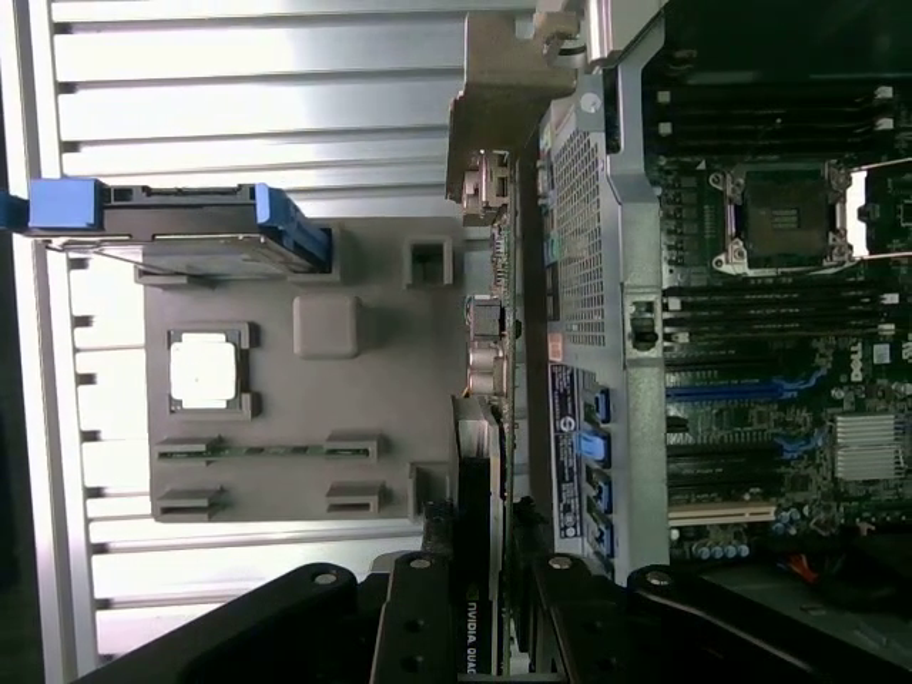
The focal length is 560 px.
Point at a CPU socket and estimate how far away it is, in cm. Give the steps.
Position in the image: (784, 207)
Edges: (725, 220), (843, 218)
Size in the image = sqrt((843 - 725)^2 + (220 - 218)^2) = 118 px
Physical size: about 8.1 cm
Distance from the camera = focal length * physical size / size in the image = 560 * 8.1 / 118 = 38.4 cm
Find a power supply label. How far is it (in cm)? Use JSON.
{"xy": [565, 412], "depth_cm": 37.9}
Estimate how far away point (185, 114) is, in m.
0.39
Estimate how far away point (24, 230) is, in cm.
23.1
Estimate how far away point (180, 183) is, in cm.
38.8
